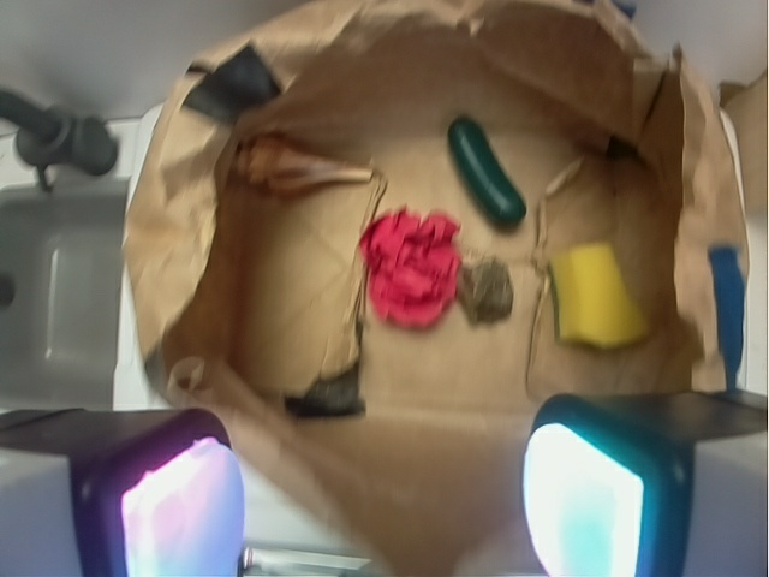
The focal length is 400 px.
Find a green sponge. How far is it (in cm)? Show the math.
Pixel: (594, 296)
Endpoints: (592, 244), (604, 347)
Size in the image = sqrt((604 - 592)^2 + (347 - 244)^2) = 104 px
Physical size ≈ 5.5 cm
Distance from the camera = focal length * physical size / size in the image = 400 * 5.5 / 104 = 21.2 cm
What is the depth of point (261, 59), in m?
0.160
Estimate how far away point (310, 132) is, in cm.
25.6
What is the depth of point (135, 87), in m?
0.269
